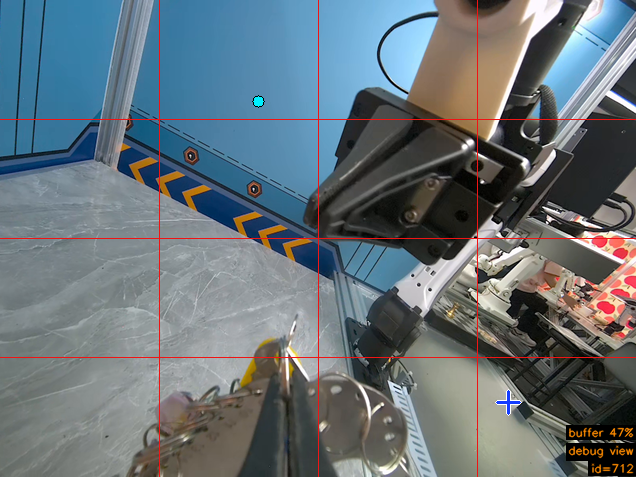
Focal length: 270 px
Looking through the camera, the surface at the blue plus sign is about seventy-five centimetres away.
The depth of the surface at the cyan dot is sixty-eight centimetres.
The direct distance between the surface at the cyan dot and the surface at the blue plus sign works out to ninety-six centimetres.
